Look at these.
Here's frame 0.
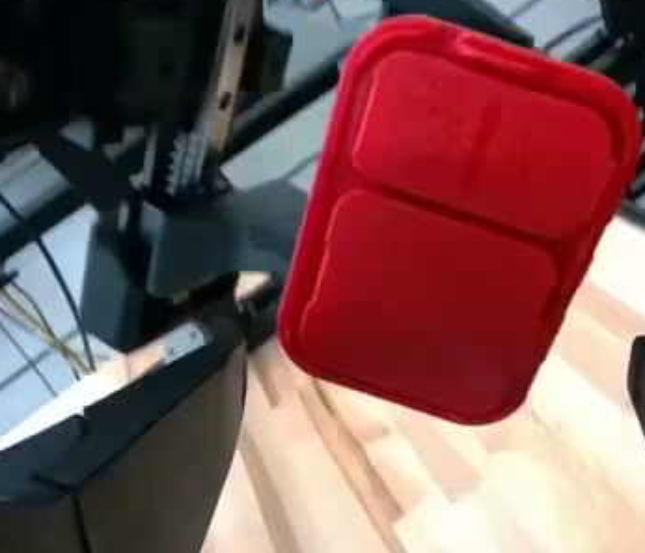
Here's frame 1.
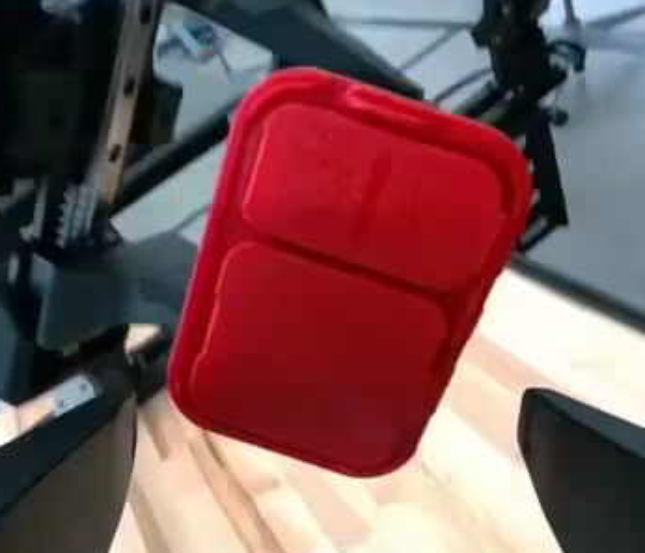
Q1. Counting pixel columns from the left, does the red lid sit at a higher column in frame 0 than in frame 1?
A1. Yes

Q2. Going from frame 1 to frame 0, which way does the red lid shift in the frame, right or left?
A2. Right

